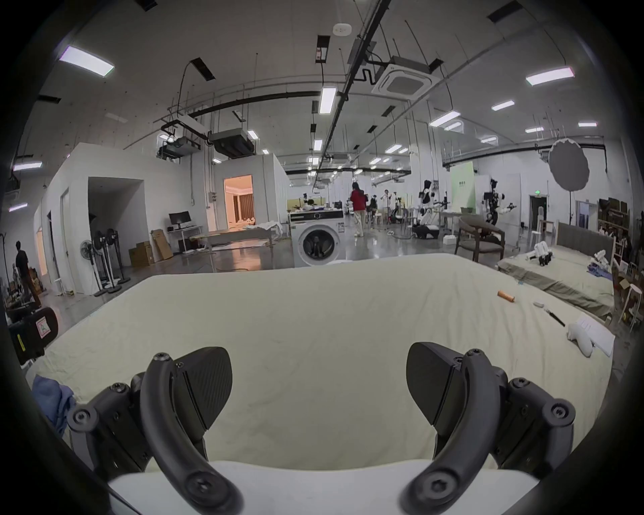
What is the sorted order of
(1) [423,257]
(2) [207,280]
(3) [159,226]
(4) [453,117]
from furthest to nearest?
1. (3) [159,226]
2. (4) [453,117]
3. (1) [423,257]
4. (2) [207,280]

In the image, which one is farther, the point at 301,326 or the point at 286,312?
the point at 286,312

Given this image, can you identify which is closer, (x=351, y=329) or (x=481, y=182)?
(x=351, y=329)

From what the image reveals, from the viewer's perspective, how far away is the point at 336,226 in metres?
2.066

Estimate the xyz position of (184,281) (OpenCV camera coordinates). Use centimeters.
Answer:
(-75.2, 12.7, 86.2)

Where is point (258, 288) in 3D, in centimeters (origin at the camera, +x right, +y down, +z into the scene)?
(-26.4, 12.7, 75.6)

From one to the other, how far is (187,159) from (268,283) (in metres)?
7.195

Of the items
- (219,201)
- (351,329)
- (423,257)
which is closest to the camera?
(351,329)

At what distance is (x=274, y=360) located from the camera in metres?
0.364

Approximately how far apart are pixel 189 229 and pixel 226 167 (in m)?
2.767

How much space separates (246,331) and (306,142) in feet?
31.298

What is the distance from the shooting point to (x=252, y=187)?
6397 millimetres

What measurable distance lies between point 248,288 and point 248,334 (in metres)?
0.343

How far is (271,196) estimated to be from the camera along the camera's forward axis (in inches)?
259.47

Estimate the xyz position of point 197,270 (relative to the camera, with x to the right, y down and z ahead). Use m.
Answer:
(-2.347, 0.242, 3.106)

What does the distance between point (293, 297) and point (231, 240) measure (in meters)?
1.564

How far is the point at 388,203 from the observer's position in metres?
7.606

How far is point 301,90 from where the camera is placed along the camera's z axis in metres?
4.507

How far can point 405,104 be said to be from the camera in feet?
18.461

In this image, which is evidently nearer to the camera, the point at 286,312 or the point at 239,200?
the point at 286,312

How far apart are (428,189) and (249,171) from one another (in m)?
5.945

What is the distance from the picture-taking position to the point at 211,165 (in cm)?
575.7

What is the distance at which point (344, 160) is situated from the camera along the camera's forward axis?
7.806m
